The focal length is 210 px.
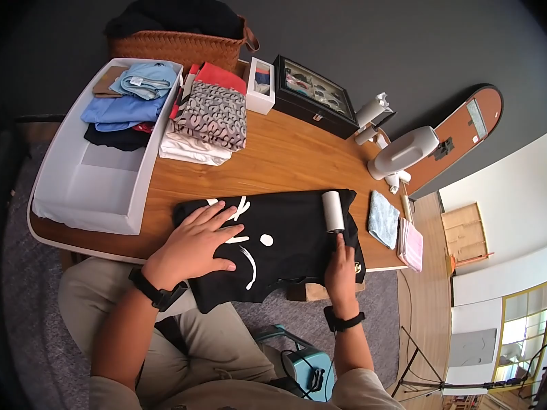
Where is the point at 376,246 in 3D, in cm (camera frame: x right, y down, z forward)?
(34.1, 13.7, 62.9)

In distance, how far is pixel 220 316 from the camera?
45.0cm

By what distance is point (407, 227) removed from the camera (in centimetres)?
74.1

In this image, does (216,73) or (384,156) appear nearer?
(216,73)

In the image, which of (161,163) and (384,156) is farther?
(384,156)

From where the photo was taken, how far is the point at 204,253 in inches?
12.69

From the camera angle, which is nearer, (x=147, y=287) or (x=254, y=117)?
(x=147, y=287)

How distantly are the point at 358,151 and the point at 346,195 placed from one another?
0.33m

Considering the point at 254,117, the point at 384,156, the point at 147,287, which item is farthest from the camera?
the point at 384,156

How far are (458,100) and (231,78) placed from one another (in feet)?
4.69

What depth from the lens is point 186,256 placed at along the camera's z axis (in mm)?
294

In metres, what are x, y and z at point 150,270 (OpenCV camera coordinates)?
(-0.180, 0.093, 0.259)

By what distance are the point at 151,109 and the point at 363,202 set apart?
675mm

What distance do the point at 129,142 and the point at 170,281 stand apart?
1.176 feet

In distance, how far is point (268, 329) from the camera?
42.33 inches

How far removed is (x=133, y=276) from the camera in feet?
0.81

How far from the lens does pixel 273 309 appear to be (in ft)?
3.75

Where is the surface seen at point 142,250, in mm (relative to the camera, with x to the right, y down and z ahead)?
(-243, 80, 328)

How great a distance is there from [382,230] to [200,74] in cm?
71.9

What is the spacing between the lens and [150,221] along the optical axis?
352mm

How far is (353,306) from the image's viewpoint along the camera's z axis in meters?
0.42

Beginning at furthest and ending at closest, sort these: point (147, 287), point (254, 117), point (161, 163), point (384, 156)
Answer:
1. point (384, 156)
2. point (254, 117)
3. point (161, 163)
4. point (147, 287)

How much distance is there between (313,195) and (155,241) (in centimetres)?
39.7
